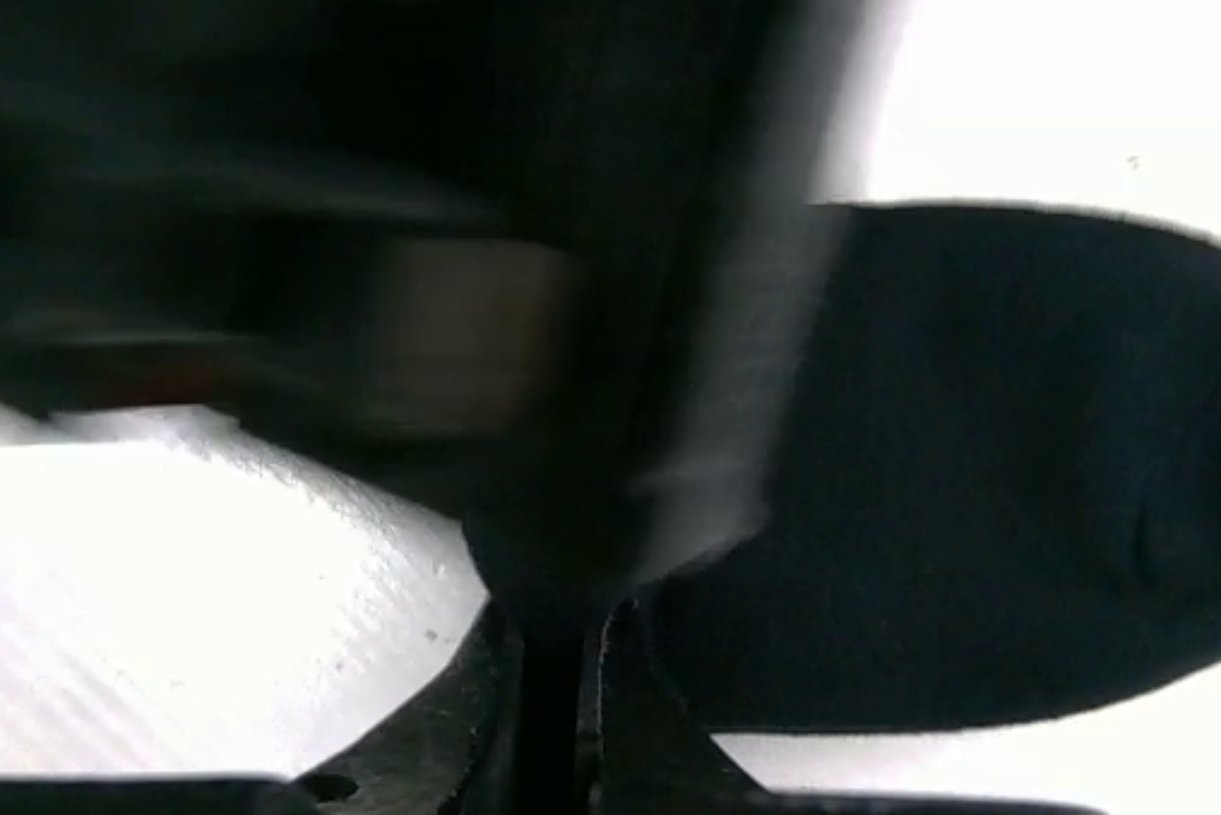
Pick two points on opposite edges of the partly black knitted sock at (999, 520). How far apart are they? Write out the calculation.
True size ≈ 8.5 cm
Endpoints: (999, 210), (999, 722)
Size in the image = 722 − 210 = 512 px
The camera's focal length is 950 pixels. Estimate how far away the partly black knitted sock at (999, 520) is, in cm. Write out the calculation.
Distance = focal length × true size ÷ size in the image = 950 × 8.5 ÷ 512 = 15.8 cm
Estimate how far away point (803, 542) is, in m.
0.154
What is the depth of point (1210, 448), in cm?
15.6
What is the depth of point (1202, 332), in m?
0.156
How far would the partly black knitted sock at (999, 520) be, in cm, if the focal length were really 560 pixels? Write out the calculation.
Distance = focal length × true size ÷ size in the image = 560 × 8.5 ÷ 512 = 9.3 cm
